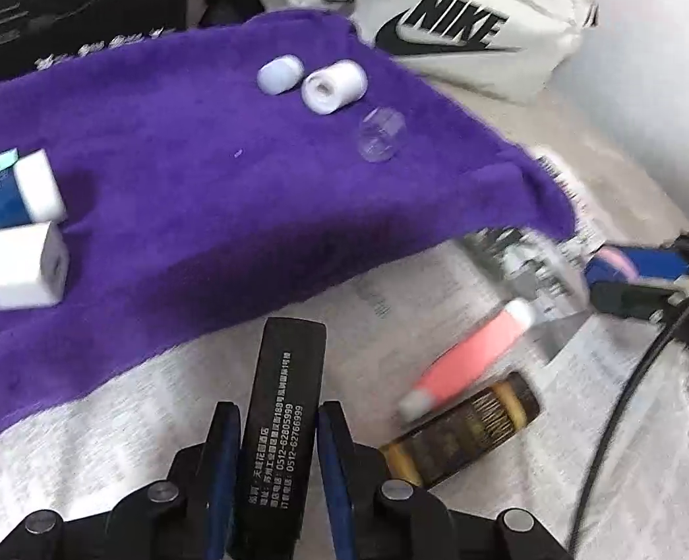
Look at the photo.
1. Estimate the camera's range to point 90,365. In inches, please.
Somewhere near 4.4 inches.
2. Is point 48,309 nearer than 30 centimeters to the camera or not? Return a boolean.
True
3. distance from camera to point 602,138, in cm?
Around 42.2 centimeters.
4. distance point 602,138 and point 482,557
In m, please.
Close to 0.528 meters.
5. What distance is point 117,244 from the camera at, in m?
I'd say 0.155 meters.
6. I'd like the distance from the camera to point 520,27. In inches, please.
Point 520,27 sits about 11.8 inches away.
